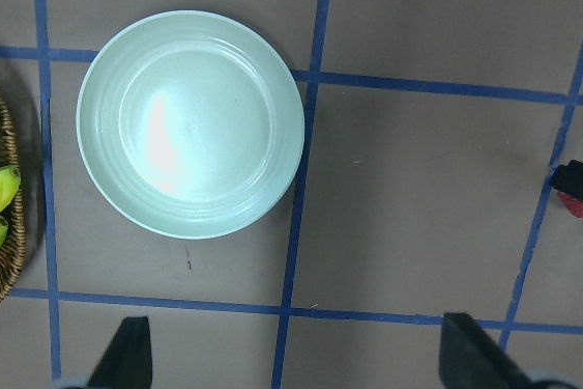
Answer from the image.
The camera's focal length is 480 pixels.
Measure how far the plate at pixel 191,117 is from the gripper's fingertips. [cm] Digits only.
31.2

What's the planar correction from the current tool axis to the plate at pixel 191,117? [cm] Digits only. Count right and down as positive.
(-8.1, -6.0)

